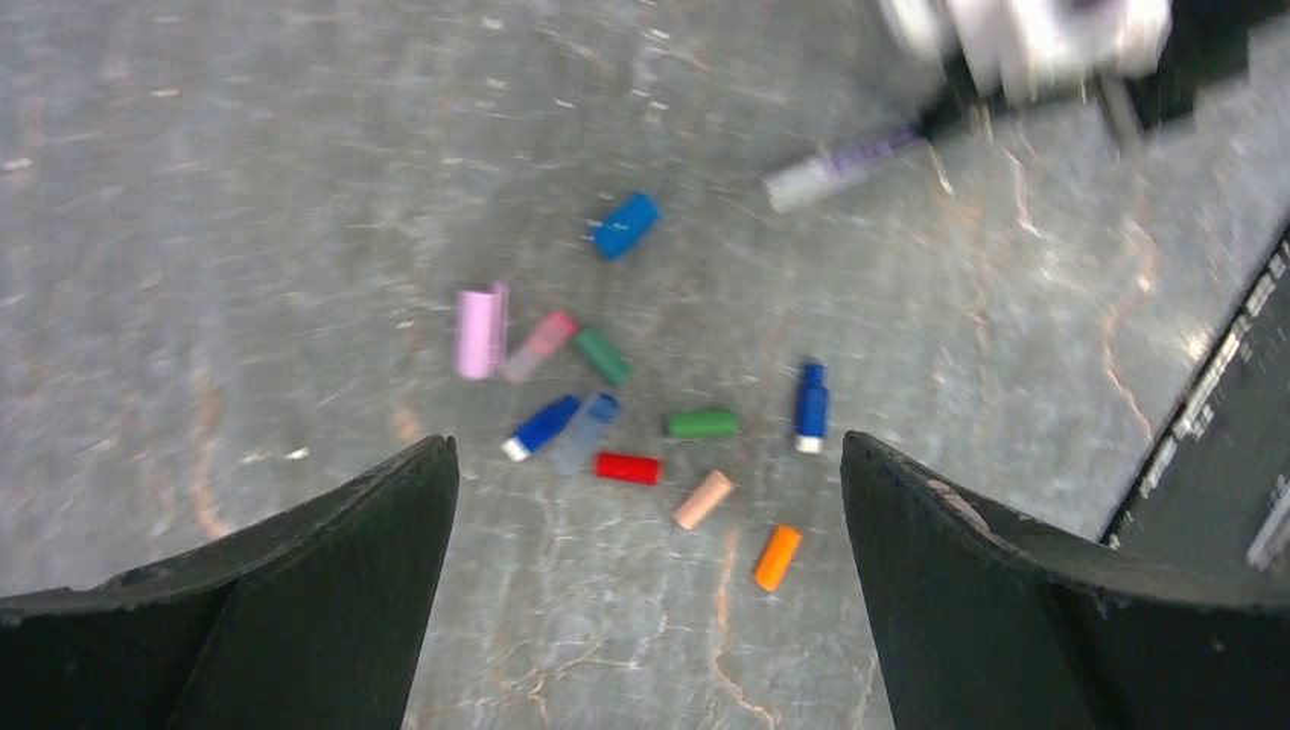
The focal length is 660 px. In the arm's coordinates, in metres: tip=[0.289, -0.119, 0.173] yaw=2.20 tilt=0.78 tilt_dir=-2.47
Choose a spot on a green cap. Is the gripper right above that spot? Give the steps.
Green cap: pixel (603, 353)
Where the gripper would land: (665, 369)
Offset right in the image ≈ -0.029 m
Offset up in the image ≈ 0.008 m
Image right, in the arm's axes = (cos(yaw), sin(yaw)) = (cos(2.20), sin(2.20)) = (-0.589, 0.808)
Image up, in the arm's axes = (-sin(yaw), cos(yaw)) = (-0.808, -0.589)
Move = offset right × image right + offset up × image up = -0.029 × (-0.589, 0.808) + 0.008 × (-0.808, -0.589) = (0.011, -0.028) m
New position = tip + move = (0.289, -0.119) + (0.011, -0.028) = (0.300, -0.147) m
Length of the move = √(0.011² + (-0.028)²) = 0.030 m
Lined up (within 0.02 m)? 0.030 ≥ 0.02, so no
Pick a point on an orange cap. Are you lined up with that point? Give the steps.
Orange cap: pixel (781, 546)
Where the gripper would land: (665, 369)
Offset right in the image ≈ 0.056 m
Offset up in the image ≈ -0.088 m
Image right, in the arm's axes = (cos(yaw), sin(yaw)) = (cos(2.20), sin(2.20)) = (-0.589, 0.808)
Image up, in the arm's axes = (-sin(yaw), cos(yaw)) = (-0.808, -0.589)
Move = offset right × image right + offset up × image up = 0.056 × (-0.589, 0.808) + (-0.088) × (-0.808, -0.589) = (0.038, 0.097) m
New position = tip + move = (0.289, -0.119) + (0.038, 0.097) = (0.327, -0.022) m
Length of the move = √(0.038² + 0.097²) = 0.104 m
Lined up (within 0.02 m)? 0.104 ≥ 0.02, so no
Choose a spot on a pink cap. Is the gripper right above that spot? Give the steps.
Pink cap: pixel (481, 304)
Where the gripper would land: (665, 369)
Offset right in the image ≈ -0.081 m
Offset up in the image ≈ 0.032 m
Image right, in the arm's axes = (cos(yaw), sin(yaw)) = (cos(2.20), sin(2.20)) = (-0.589, 0.808)
Image up, in the arm's axes = (-sin(yaw), cos(yaw)) = (-0.808, -0.589)
Move = offset right × image right + offset up × image up = -0.081 × (-0.589, 0.808) + 0.032 × (-0.808, -0.589) = (0.022, -0.084) m
New position = tip + move = (0.289, -0.119) + (0.022, -0.084) = (0.311, -0.203) m
Length of the move = √(0.022² + (-0.084)²) = 0.087 m
Lined up (within 0.02 m)? 0.087 ≥ 0.02, so no
